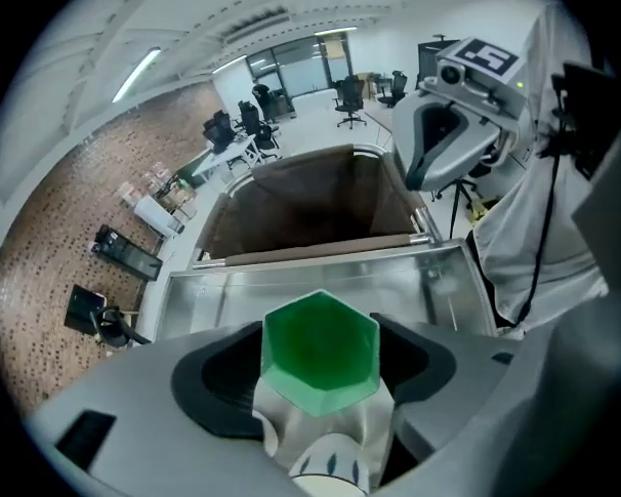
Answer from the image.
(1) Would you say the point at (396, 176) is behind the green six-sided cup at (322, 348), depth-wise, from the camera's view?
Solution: yes
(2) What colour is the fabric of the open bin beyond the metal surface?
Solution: The fabric of the bin is dark brown.
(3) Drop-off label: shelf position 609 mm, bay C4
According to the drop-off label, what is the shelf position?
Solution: The shelf position is 609 mm.
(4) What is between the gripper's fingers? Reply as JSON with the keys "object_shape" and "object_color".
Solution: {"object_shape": "hexagonal", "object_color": "green"}
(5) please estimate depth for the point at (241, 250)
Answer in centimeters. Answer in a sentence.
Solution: The picture puts the point at (241, 250) at a depth of 41.5cm.
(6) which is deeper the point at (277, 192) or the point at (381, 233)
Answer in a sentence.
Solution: Checking the point at (277, 192) against the point at (381, 233), the farther from the camera turns out to be the point at (277, 192).
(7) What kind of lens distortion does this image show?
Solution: Wide-angle fisheye distortion
